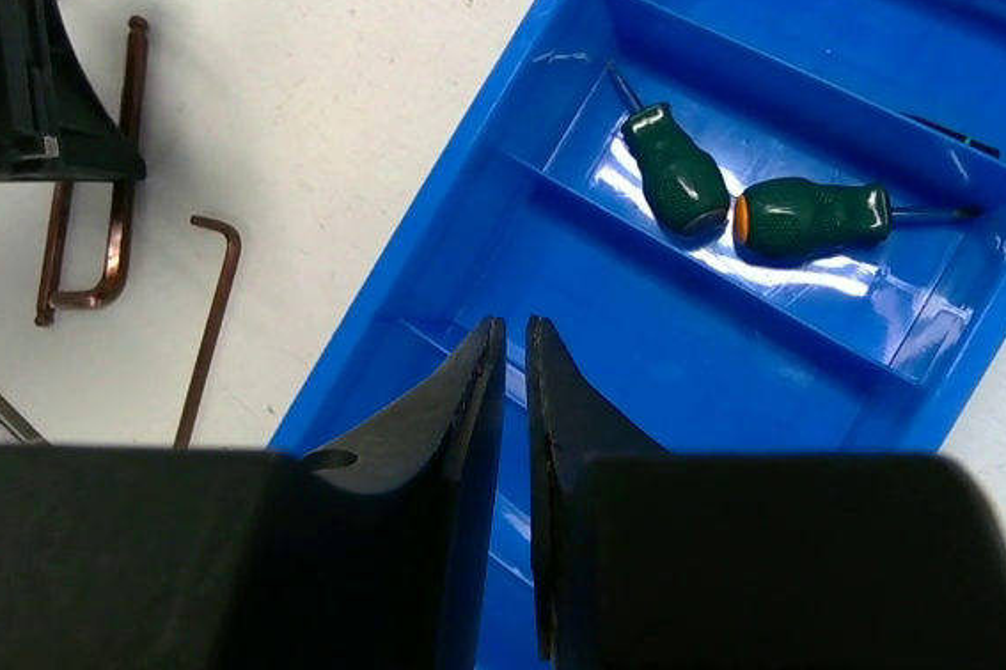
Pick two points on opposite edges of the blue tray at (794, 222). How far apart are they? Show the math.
Actual size ≈ 19.5 cm
Edge pixels: (507, 50), (998, 344)
Apparent size = √((998 - 507)² + (344 - 50)²) = 572 px
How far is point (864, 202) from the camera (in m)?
0.277
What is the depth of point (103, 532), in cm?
3.1
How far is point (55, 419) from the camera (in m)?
0.402
